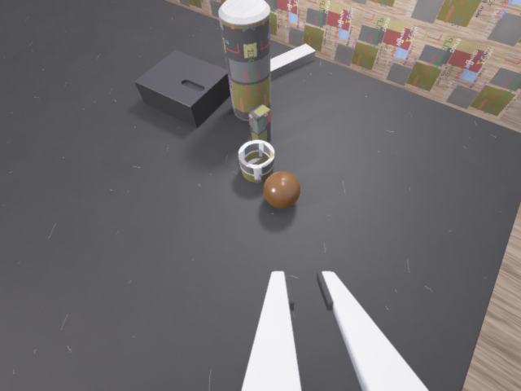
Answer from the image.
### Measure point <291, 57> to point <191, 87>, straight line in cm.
16.6 cm

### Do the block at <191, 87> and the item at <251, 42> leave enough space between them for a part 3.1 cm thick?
no

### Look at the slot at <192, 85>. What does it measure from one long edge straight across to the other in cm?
1.1 cm

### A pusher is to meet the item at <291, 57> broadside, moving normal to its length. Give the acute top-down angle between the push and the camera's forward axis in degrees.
34°

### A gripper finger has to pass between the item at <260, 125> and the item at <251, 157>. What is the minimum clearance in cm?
1.1 cm

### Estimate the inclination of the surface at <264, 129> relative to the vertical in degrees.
0°

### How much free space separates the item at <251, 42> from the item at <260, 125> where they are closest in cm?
2.5 cm

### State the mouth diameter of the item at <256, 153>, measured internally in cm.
3.2 cm

